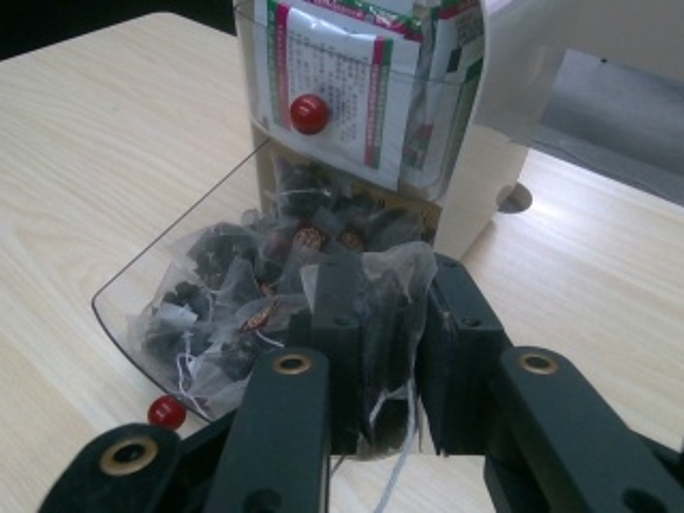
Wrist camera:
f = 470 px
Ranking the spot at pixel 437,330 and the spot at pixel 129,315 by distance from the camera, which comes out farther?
The spot at pixel 129,315
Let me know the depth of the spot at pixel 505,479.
70 mm
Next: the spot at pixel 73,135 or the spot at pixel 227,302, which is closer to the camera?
The spot at pixel 227,302
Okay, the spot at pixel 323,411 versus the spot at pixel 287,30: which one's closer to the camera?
The spot at pixel 323,411
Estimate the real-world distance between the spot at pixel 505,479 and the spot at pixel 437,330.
26 mm
